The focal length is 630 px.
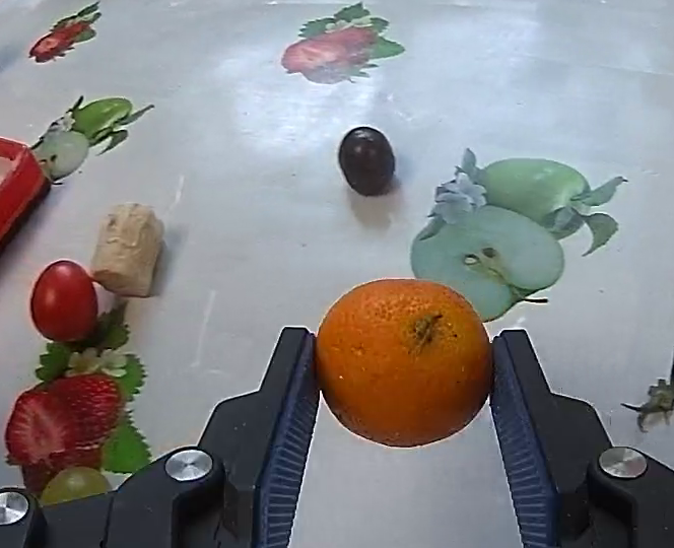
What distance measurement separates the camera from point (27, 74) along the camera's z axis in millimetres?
441

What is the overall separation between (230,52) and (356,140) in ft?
0.55

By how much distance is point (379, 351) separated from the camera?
10.9 cm

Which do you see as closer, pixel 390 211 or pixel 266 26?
pixel 390 211

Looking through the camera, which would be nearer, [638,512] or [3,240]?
[638,512]

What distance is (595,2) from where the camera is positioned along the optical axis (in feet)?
1.11

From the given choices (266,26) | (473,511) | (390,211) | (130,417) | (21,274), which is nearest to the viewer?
(473,511)

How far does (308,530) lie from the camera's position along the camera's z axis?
19.0 centimetres

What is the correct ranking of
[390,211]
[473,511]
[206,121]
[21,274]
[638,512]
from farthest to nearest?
[206,121] > [21,274] > [390,211] > [473,511] > [638,512]

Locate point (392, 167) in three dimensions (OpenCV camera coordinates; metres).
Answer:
(0.024, -0.046, 0.267)

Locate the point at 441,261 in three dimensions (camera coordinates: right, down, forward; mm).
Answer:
(41, -5, 245)

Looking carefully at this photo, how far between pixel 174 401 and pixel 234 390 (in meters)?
0.03

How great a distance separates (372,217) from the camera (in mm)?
268

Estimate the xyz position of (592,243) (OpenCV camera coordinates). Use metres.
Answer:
(0.101, -0.011, 0.233)

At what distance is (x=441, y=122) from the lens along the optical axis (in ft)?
0.97

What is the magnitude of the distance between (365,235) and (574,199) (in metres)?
0.09

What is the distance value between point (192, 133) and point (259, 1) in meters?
0.15

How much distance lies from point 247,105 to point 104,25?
21.4 centimetres

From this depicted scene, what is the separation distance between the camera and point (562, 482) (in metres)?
0.07

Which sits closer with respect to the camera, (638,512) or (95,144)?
(638,512)

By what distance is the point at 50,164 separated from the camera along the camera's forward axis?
1.138ft

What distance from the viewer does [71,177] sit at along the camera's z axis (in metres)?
0.33

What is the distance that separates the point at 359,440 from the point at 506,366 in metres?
0.11
